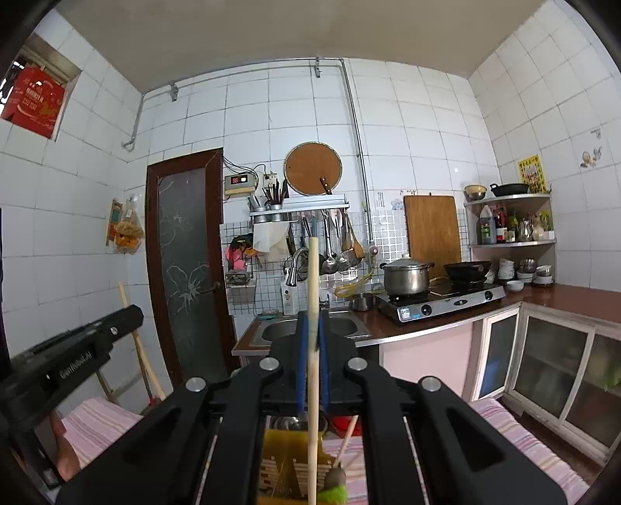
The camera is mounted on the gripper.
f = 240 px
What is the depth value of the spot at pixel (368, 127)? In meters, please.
about 1.493 meters
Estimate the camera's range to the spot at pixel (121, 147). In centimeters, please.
about 131.7 centimeters
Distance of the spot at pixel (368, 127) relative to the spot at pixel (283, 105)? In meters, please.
about 0.628 meters
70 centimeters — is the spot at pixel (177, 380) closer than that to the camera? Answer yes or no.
no
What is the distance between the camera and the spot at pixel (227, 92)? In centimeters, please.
about 145.4 centimeters
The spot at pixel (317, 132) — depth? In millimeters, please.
about 1483 millimeters
